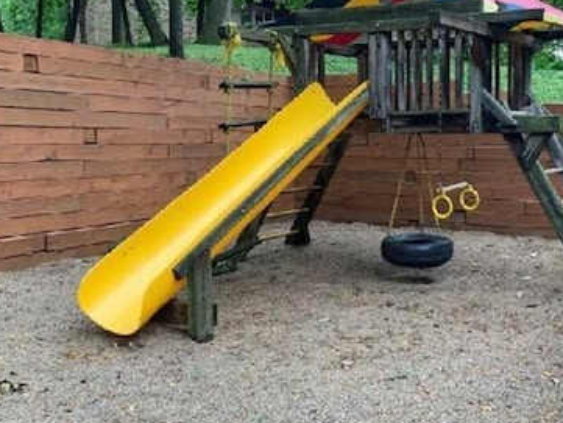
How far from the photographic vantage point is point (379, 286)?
4.78 m

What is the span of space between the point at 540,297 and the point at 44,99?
3.60m

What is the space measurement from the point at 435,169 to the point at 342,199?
1096 millimetres

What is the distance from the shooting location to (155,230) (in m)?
4.20

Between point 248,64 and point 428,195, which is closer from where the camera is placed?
point 428,195

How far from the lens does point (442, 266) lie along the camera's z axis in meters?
5.21

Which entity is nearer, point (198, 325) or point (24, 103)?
point (198, 325)

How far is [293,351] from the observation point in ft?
11.3

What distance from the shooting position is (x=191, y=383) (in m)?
3.04

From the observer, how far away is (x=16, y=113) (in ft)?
16.2

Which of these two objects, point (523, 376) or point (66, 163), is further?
point (66, 163)

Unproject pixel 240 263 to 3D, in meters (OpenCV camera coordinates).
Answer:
(-0.31, 0.40, 5.59)

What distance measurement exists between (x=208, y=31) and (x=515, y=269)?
824 centimetres

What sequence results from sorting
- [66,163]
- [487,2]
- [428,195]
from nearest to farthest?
[487,2] < [66,163] < [428,195]

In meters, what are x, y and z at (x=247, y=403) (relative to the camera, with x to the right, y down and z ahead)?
(-0.13, 0.73, 2.78)

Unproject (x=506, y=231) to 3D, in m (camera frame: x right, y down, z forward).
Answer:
(2.11, 0.19, 6.46)

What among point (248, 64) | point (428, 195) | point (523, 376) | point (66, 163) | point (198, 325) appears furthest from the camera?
point (248, 64)

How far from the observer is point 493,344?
3.44 m

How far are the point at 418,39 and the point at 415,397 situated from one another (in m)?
2.54

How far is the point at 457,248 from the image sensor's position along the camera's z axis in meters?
5.93

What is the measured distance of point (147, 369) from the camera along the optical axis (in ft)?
10.7

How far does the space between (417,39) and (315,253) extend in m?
2.12

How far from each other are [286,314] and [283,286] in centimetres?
69
